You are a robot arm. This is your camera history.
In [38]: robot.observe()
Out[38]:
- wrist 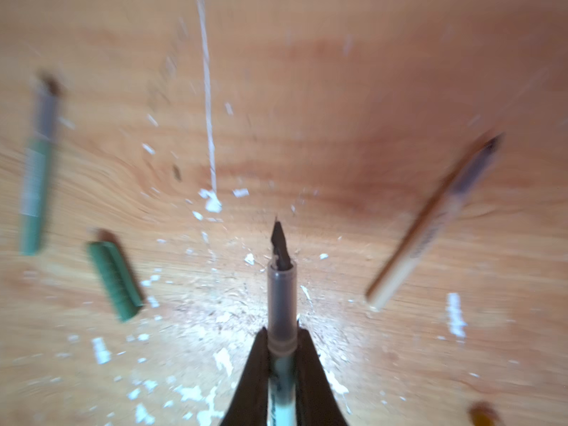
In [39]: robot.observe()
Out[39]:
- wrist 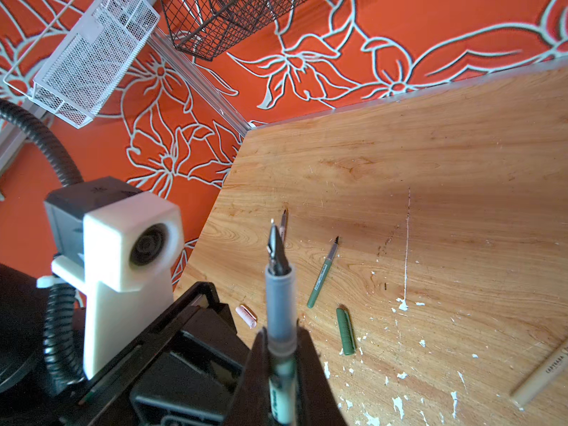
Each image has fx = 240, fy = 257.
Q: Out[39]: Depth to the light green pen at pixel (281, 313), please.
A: 0.081 meters, roughly.
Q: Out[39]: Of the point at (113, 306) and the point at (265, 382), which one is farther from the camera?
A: The point at (113, 306) is deeper.
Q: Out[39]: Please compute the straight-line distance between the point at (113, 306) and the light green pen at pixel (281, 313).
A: Close to 0.083 meters.
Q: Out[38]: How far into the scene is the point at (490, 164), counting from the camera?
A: It's 0.146 meters away.
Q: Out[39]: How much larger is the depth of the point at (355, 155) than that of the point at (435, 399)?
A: by 0.211 meters
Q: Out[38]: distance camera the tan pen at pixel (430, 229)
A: I'd say 0.147 meters.
